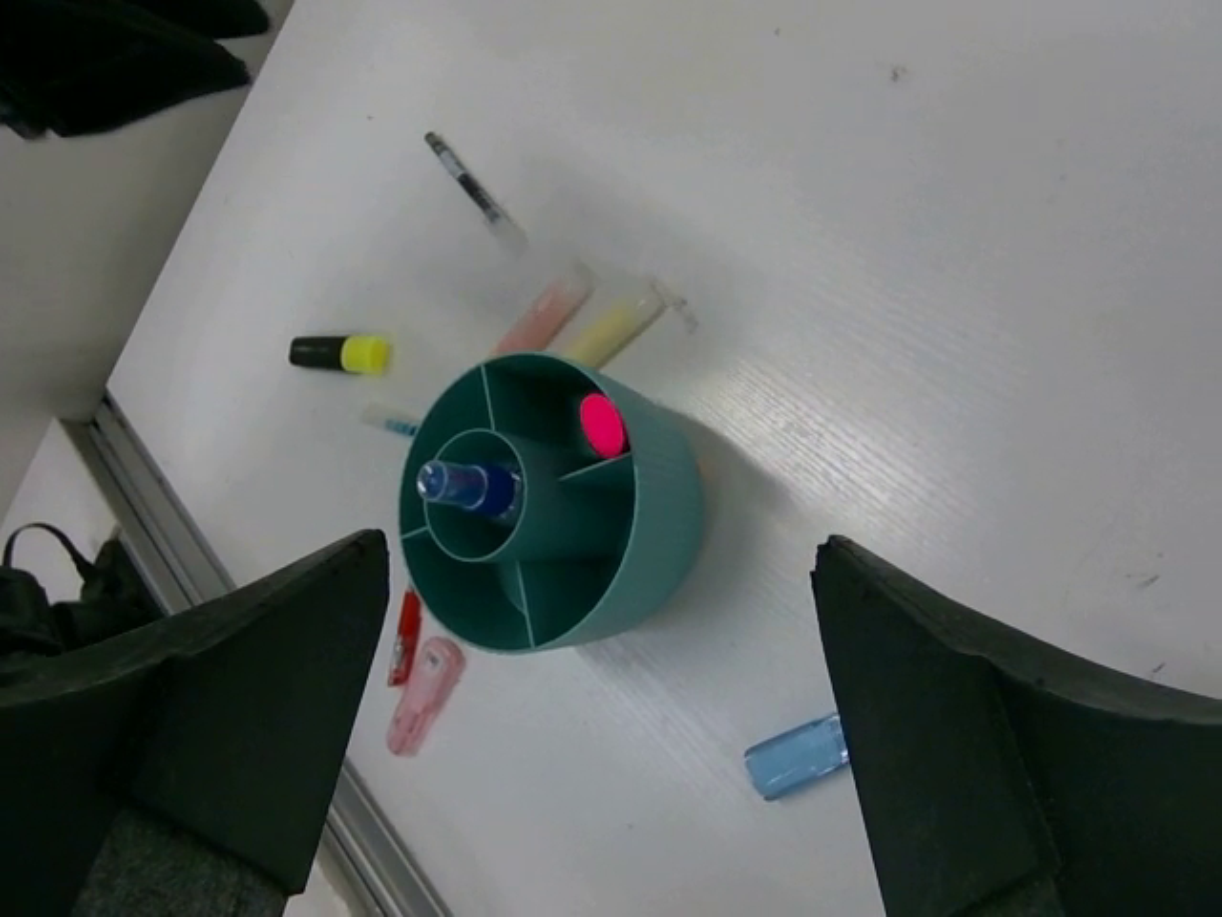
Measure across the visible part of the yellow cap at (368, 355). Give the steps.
Actual size: about 3.8 cm
Edge pixels: (340, 355), (388, 355)
Size in pixels = 388 - 340 = 48 px
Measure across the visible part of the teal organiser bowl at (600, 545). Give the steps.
Actual size: about 16.3 cm
Edge pixels: (400, 520), (700, 477)
Size in pixels = sqrt((700 - 400)^2 + (520 - 477)^2) = 303 px
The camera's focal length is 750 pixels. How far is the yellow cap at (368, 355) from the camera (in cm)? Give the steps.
Depth = focal length * actual size / size in pixels = 750 * 3.8 / 48 = 59.4 cm
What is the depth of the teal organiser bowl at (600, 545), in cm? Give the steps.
Depth = focal length * actual size / size in pixels = 750 * 16.3 / 303 = 40.3 cm
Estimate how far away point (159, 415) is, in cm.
71.6
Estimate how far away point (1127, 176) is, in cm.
33.5
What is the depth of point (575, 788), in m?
0.433
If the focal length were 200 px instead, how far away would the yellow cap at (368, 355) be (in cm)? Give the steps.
Depth = focal length * actual size / size in pixels = 200 * 3.8 / 48 = 15.8 cm
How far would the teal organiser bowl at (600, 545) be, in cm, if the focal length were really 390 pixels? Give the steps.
Depth = focal length * actual size / size in pixels = 390 * 16.3 / 303 = 21.0 cm
